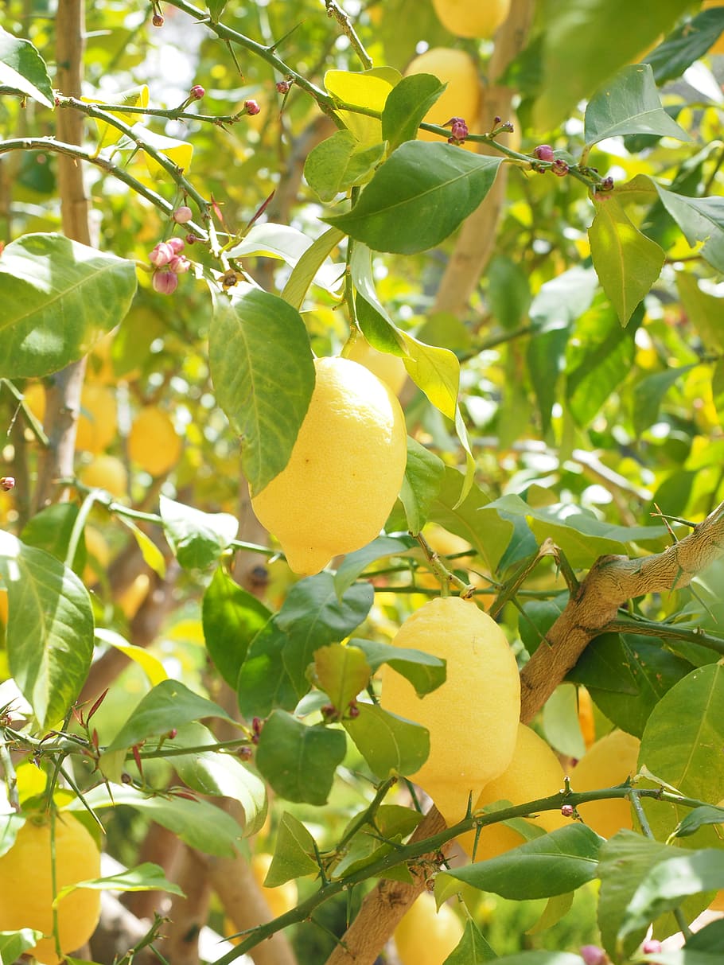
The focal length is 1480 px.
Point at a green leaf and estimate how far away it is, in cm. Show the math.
Pixel: (261, 376)
Edge pixels: (253, 289), (270, 480)
Apparent span = √((270 − 253)² + (480 − 289)²) = 192 px
Real span ≈ 7.9 cm
Distance = focal length × real span ÷ apparent span = 1480 × 7.9 ÷ 192 = 60.9 cm
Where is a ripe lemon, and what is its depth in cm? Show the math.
Pixel: (460, 701)
Edge pixels: (452, 597), (464, 816)
Apparent span = √((464 − 452)² + (816 − 597)²) = 219 px
Real span ≈ 10.1 cm
Distance = focal length × real span ÷ apparent span = 1480 × 10.1 ÷ 219 = 68.3 cm
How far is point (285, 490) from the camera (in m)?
0.663
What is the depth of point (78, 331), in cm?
60.8
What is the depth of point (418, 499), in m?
0.741
